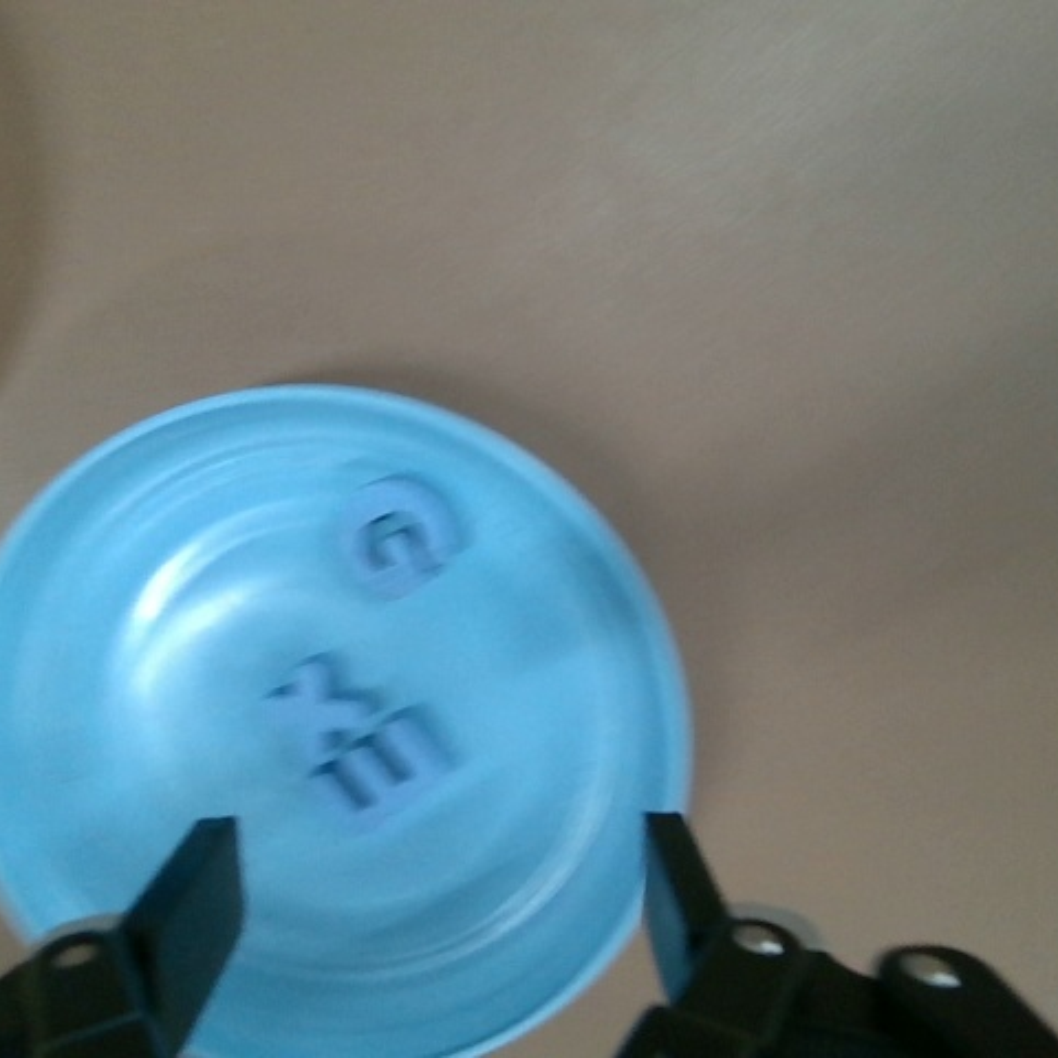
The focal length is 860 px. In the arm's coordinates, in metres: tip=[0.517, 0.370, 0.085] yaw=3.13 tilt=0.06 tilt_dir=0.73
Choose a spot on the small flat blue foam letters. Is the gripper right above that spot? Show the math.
Small flat blue foam letters: at (382, 765)
Spot straight below the gripper: (469, 694)
Gap right in the picture: about -0.025 m
Gap up in the picture: about -0.020 m
Picture right, in the arm's axes = (cos(yaw), sin(yaw)) = (cos(3.13), sin(3.13)) = (-1.000, 0.012)
Picture up, in the arm's axes = (-sin(yaw), cos(yaw)) = (-0.012, -1.000)
Move = gap right * picture right + gap up * picture up = -0.025 * (-1.000, 0.012) + (-0.020) * (-0.012, -1.000) = (0.025, 0.020) m
Goal = tip + move = (0.517, 0.370) + (0.025, 0.020) = (0.542, 0.390) m
Distance to move = sqrt(0.025^2 + 0.020^2) = 0.032 m
Lined up (within 0.02 m)? 0.032 >= 0.02, so no
